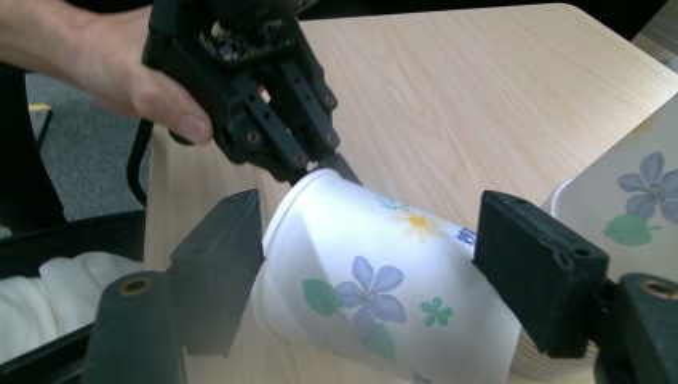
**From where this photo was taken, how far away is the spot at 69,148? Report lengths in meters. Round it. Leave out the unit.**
1.16

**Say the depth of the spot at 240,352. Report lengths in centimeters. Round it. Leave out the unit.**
20

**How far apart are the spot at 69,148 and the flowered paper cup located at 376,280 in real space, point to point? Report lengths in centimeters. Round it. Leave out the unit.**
141

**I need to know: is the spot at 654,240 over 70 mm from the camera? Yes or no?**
Yes

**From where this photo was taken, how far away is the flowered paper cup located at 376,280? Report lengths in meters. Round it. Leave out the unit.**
0.09

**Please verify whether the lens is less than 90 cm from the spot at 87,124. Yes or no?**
No

